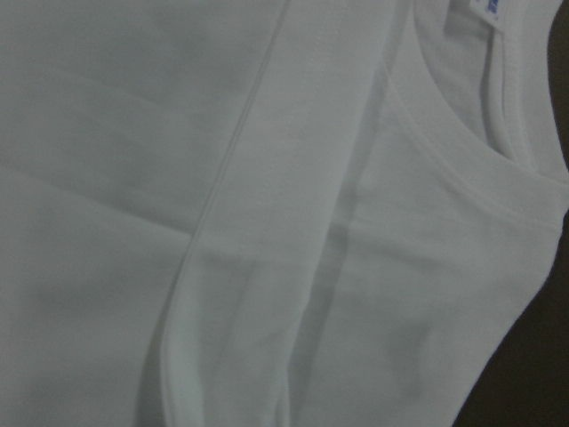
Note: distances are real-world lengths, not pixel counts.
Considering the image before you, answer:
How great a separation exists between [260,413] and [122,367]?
52 mm

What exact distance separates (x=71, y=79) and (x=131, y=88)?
0.02m

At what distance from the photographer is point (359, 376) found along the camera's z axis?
160 mm

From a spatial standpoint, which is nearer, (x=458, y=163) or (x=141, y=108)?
(x=141, y=108)

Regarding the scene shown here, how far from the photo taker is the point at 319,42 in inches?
6.97

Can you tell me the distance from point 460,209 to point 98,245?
0.15m

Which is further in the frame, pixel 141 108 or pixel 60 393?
pixel 141 108

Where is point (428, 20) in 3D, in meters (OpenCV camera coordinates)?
(0.067, -0.089, 0.191)

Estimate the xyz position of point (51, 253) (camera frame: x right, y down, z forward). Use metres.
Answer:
(-0.083, 0.014, 0.145)

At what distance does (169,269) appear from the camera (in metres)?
0.15

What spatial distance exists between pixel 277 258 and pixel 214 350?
4.1 cm

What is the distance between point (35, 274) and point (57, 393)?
0.04 meters

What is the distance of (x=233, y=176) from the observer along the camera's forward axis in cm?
16.1

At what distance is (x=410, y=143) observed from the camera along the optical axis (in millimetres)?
179

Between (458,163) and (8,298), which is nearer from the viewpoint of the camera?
(8,298)

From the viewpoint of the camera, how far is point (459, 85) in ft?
0.62

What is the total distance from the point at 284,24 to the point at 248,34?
0.02 metres

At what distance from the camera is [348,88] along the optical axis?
0.18 meters

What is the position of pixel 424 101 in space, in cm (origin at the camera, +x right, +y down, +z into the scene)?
(6.2, -4.9, 18.4)

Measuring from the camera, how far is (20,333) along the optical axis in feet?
0.46

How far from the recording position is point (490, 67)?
193 millimetres
